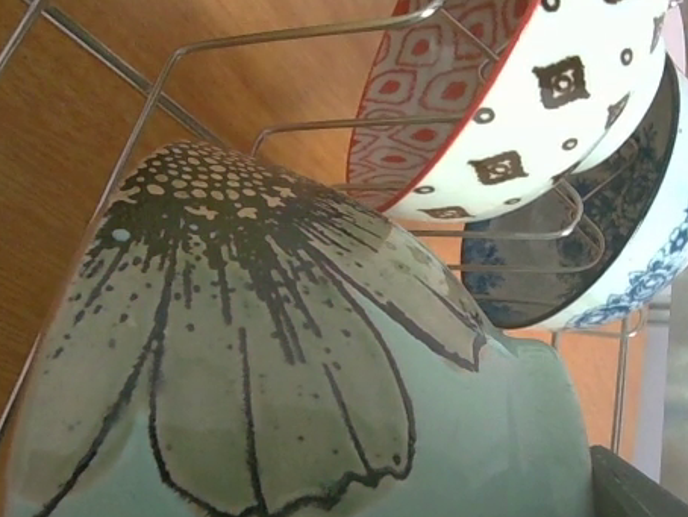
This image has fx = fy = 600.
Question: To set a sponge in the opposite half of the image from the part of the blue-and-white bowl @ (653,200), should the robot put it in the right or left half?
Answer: left

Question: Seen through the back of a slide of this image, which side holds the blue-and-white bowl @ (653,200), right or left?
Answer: left

